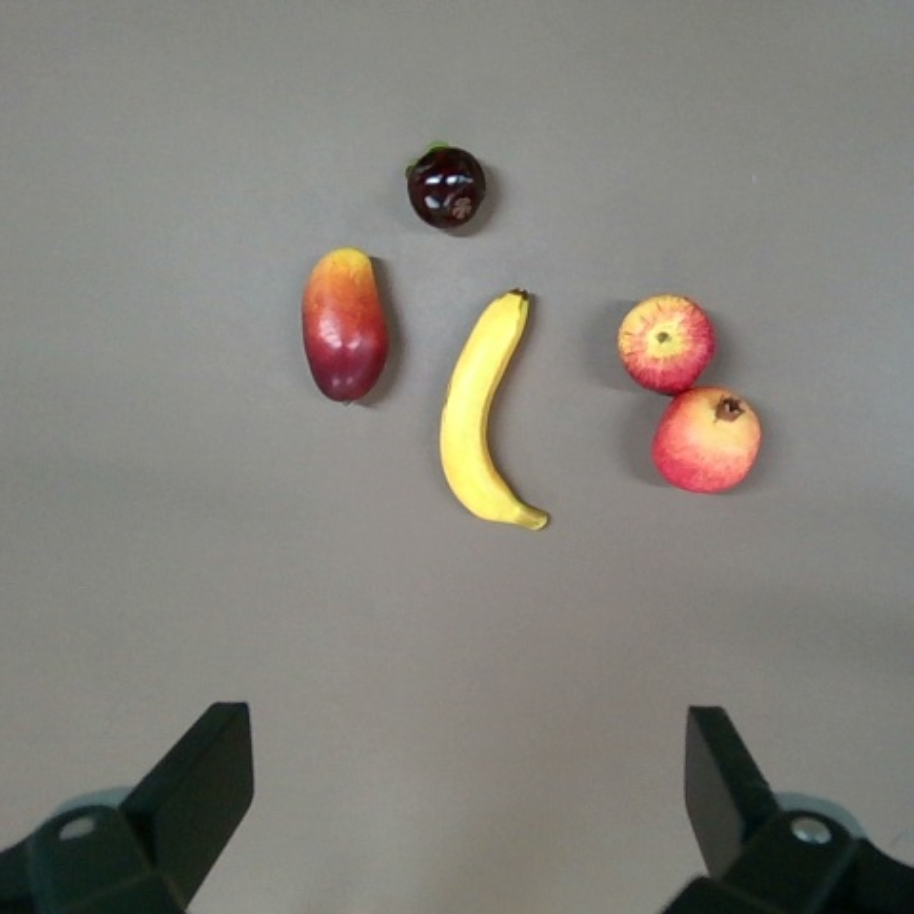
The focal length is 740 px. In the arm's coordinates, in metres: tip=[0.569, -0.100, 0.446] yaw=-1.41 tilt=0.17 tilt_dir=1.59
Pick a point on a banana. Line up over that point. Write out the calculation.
Banana: pixel (473, 475)
Spot straight below the gripper: (592, 504)
Gap right in the image ≈ -0.093 m
Gap up in the image ≈ 0.027 m
Image right, in the arm's axes = (cos(yaw), sin(yaw)) = (cos(-1.41), sin(-1.41)) = (0.160, -0.987)
Image up, in the arm's axes = (-sin(yaw), cos(yaw)) = (0.987, 0.160)
Move = gap right · image right + gap up · image up = -0.093 · (0.160, -0.987) + 0.027 · (0.987, 0.160) = (0.012, 0.096) m
Target = tip + move = (0.569, -0.100) + (0.012, 0.096) = (0.581, -0.004) m
Length of the move = √(0.012² + 0.096²) = 0.097 m
Lined up to begin with (within 0.02 m)? 0.097 ≥ 0.02, so no
